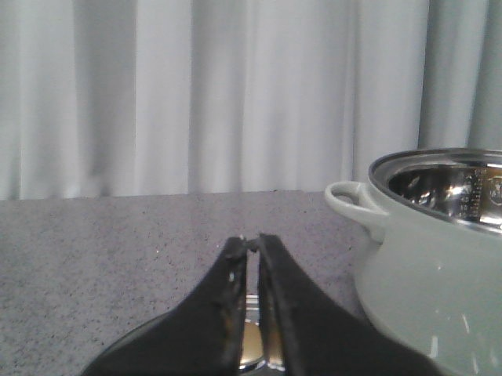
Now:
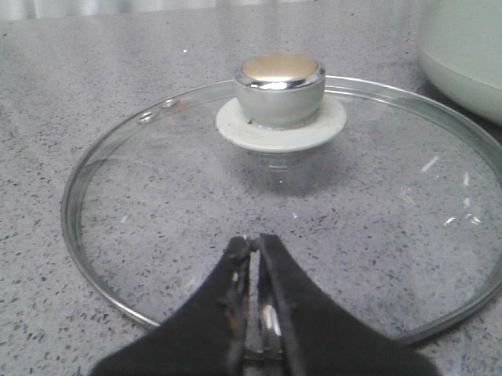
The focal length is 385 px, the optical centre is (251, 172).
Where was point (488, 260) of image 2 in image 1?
out of view
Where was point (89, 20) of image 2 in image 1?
[70, 205]
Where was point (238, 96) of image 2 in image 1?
hidden
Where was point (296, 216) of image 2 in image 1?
out of view
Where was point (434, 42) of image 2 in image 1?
[366, 291]
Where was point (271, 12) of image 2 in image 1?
[236, 203]
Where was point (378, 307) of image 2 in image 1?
out of view
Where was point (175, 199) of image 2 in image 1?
out of view
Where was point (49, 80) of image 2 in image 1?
[27, 287]
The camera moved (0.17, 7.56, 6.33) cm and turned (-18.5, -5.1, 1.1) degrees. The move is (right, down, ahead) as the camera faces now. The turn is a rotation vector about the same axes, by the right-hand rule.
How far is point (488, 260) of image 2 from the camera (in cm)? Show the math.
In image 1: out of view, so can't triangulate
Depth by eye ≈ 16.6 cm
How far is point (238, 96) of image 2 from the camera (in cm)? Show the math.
In image 1: hidden, so can't triangulate
Depth by eye ≈ 19.5 cm
